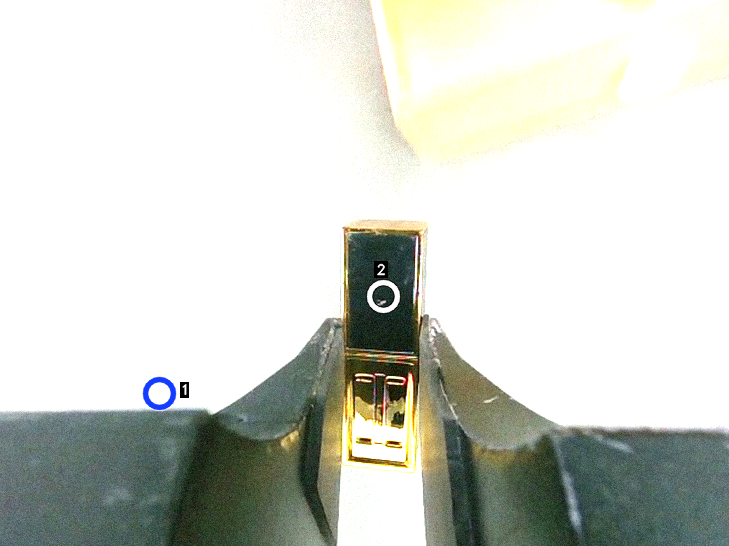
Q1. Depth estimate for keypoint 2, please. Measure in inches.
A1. 5.4 inches

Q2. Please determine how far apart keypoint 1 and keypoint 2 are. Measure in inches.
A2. 7.5 inches

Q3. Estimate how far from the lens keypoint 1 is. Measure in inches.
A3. 10.6 inches

